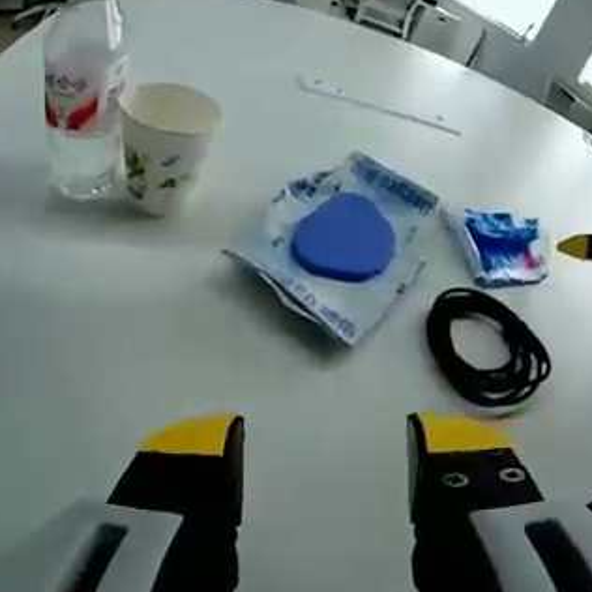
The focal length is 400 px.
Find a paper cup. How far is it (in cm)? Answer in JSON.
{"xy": [154, 130], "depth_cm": 21.7}
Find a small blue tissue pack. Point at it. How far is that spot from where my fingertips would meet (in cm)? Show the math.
Where the fingertips would meet: at (319, 396), depth ≈ 12.4 cm
Small blue tissue pack: at (334, 283), depth ≈ 28.4 cm
Ahead = object depth - fingertip depth = 28.4 - 12.4 = 16.0 cm
Right of the fingertips ≈ 0.8 cm
Down from the fingertips ≈ -2.2 cm
Total distance = sqrt(ahead^2 + right^2 + down^2) = sqrt(16.0^2 + 0.8^2 + (-2.2)^2) = 16.2 cm
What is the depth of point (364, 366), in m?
0.25
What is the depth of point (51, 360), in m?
0.17
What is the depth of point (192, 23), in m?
0.60
